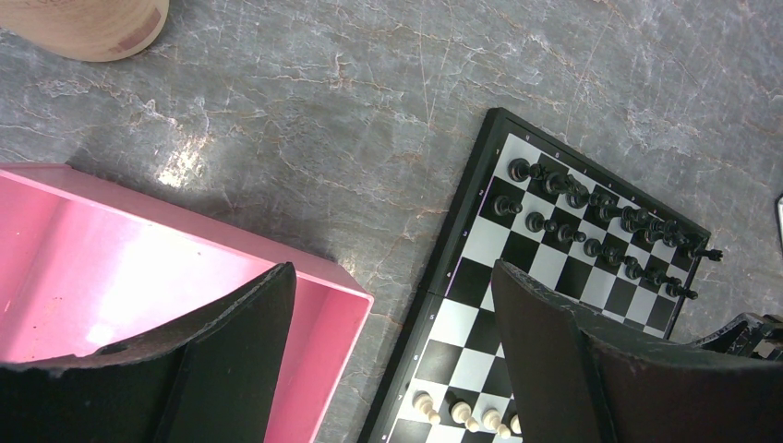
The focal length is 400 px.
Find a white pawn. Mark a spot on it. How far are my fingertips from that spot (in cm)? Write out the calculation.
Where the fingertips would meet: pixel (393, 272), depth ≈ 14.9 cm
White pawn: pixel (422, 401), depth ≈ 29.3 cm
Forward = object depth − fingertip depth = 29.3 − 14.9 = 14.4 cm
Right of the fingertips ≈ 2.0 cm
Down from the fingertips ≈ 11.4 cm
Distance = √(forward² + right² + down²) = √(14.4² + 2.0² + 11.4²) = 18.5 cm
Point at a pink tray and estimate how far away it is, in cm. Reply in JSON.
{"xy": [118, 260], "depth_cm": 22.3}
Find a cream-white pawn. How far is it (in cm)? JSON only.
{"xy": [490, 419], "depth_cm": 31.8}
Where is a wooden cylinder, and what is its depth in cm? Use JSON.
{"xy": [88, 29], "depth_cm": 16.0}
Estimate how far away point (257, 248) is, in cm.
20.4
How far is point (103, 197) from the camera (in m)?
0.172
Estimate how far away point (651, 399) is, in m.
0.060
